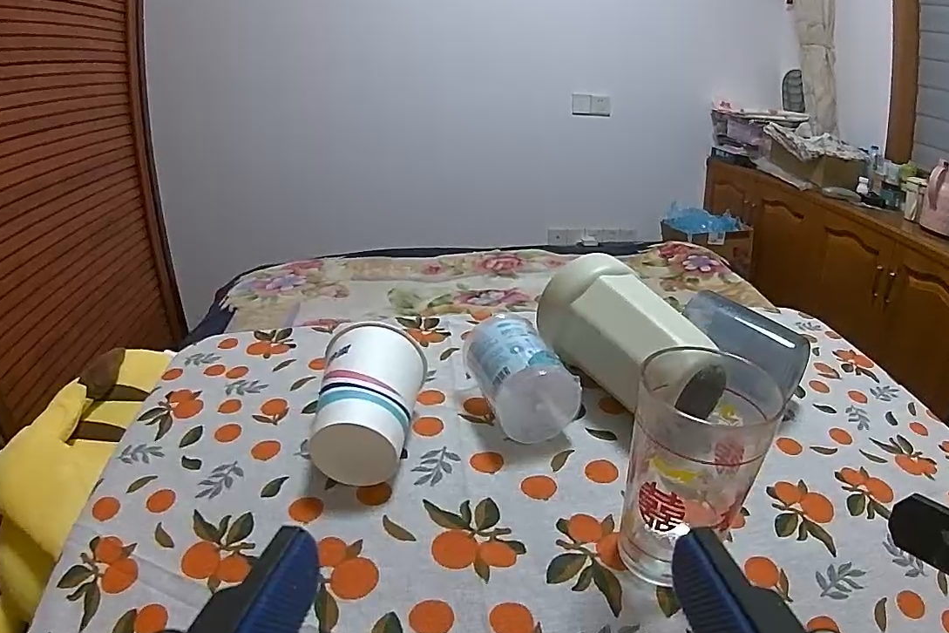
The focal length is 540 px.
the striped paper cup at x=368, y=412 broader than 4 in No.
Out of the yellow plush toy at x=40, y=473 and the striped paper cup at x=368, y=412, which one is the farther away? yellow plush toy
